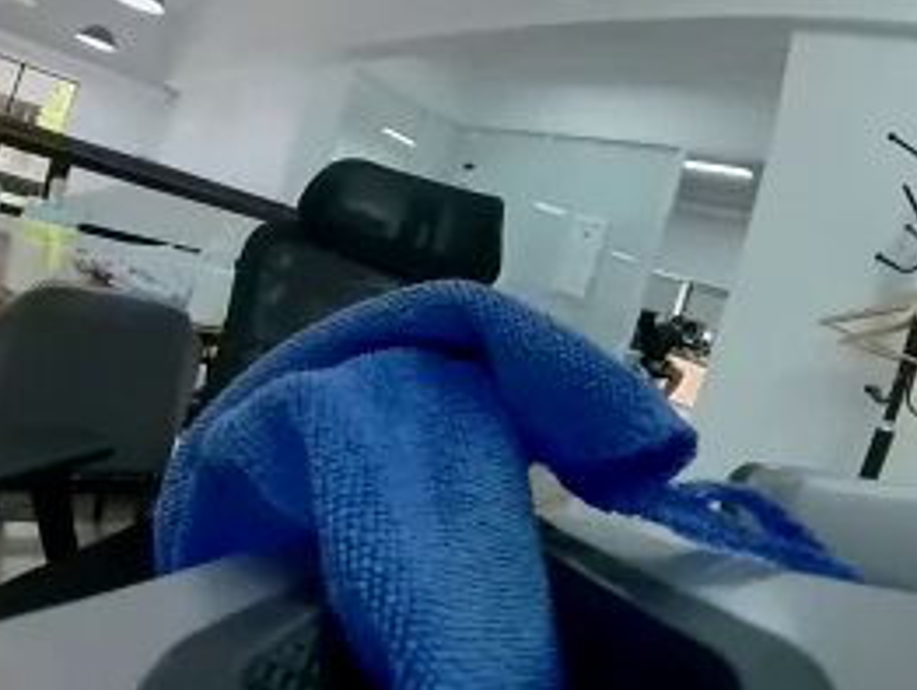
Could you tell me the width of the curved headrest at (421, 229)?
Around 172 mm, I'd say.
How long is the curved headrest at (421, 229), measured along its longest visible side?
It's 350 mm long.
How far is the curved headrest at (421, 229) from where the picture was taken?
864 mm.
